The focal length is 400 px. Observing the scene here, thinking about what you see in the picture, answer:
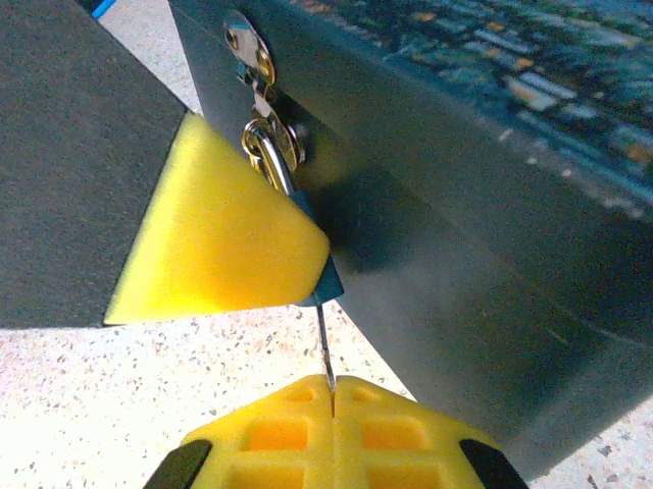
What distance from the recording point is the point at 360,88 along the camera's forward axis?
6.3 cm

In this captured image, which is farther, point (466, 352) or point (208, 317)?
point (208, 317)

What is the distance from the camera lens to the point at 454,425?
0.068m

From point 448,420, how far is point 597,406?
0.075 ft

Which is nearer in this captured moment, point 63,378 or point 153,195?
point 153,195

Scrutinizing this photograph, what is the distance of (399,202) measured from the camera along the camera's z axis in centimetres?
7.5

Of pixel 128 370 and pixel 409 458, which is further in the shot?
pixel 128 370

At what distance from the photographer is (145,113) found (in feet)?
0.193

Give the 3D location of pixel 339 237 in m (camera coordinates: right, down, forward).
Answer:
(0.003, -0.003, 0.105)

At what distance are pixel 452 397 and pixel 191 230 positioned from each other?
0.072 m

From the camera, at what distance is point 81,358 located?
0.777ft

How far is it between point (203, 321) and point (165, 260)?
0.156m

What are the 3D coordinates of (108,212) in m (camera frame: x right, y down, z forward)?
(-0.032, -0.005, 0.058)

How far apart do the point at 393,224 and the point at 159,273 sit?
0.146 feet

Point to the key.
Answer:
(323, 340)

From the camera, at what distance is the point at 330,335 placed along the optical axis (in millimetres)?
173

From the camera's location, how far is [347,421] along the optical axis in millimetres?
69

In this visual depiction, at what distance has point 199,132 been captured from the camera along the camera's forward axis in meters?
0.061
